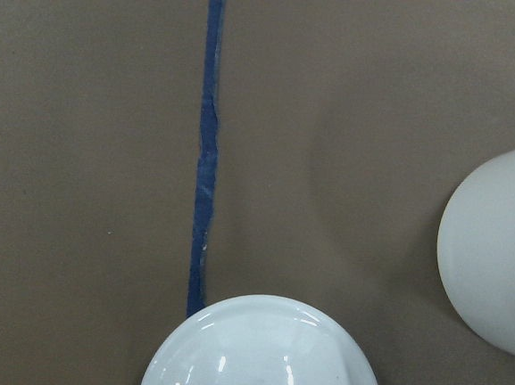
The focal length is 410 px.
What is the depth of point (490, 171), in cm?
17.6
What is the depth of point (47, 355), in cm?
19.5
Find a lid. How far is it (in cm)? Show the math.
Position in the image: (260, 365)
Edges: (151, 361), (367, 361)
Span in the image = 367 - 151 = 216 px
Real span: about 9.4 cm
Depth = focal length * real span / span in the image = 410 * 9.4 / 216 = 17.8 cm
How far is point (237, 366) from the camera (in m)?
0.18
